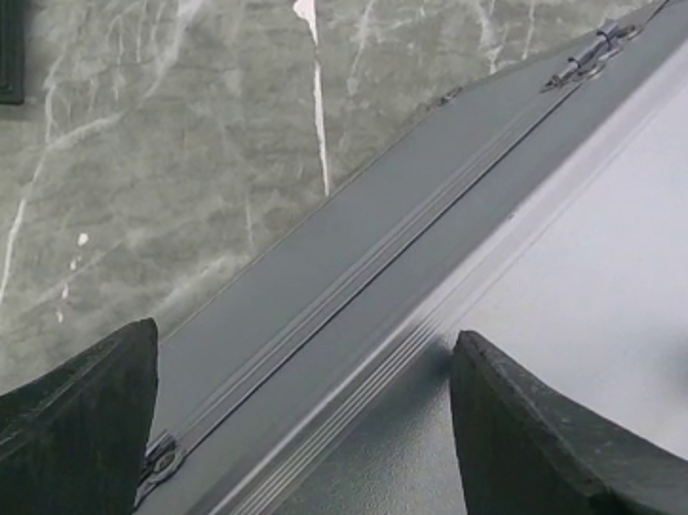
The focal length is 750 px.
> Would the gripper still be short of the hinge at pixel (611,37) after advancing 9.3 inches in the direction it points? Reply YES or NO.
NO
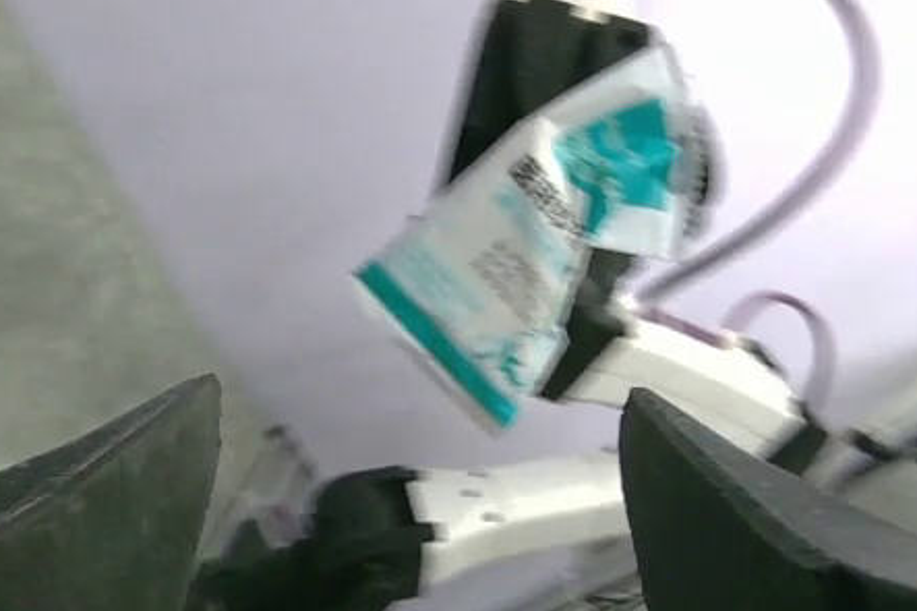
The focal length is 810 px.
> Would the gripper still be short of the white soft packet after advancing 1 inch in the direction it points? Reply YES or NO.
YES
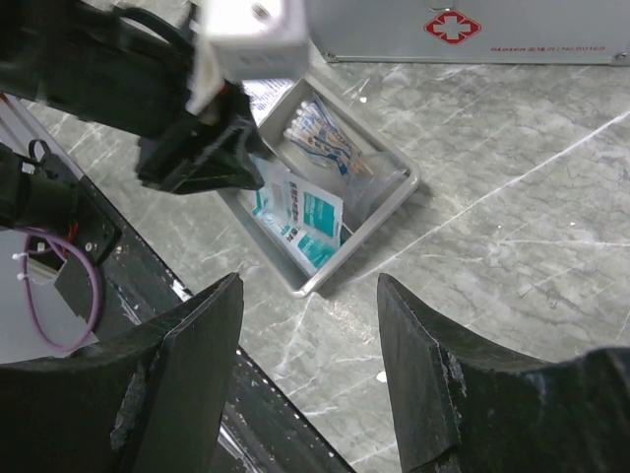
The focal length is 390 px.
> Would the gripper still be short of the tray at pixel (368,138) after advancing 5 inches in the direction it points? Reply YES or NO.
YES
